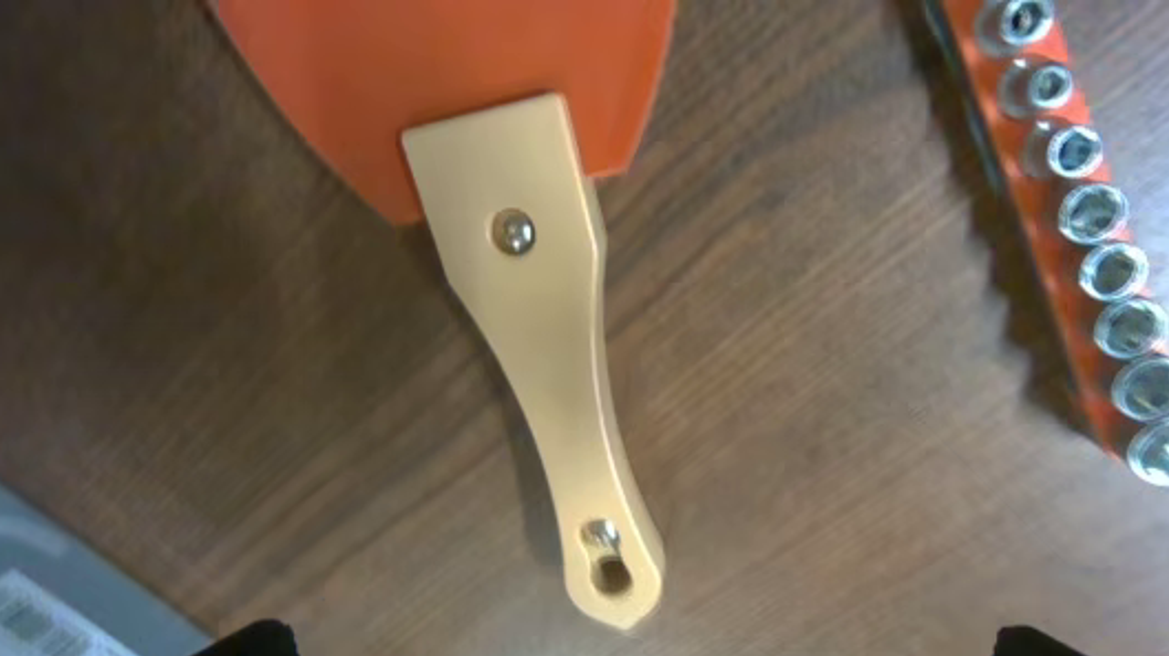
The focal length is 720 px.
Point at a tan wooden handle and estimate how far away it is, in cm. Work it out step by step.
Location: (546, 330)
Edges: (480, 111), (641, 618)
Apparent size = √((641 - 480)² + (618 - 111)²) = 532 px
True size ≈ 12.7 cm
Distance = focal length · true size / apparent size = 720 · 12.7 / 532 = 17.2 cm
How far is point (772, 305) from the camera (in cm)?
16.8
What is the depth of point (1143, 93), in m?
0.145
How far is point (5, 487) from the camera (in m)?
0.206
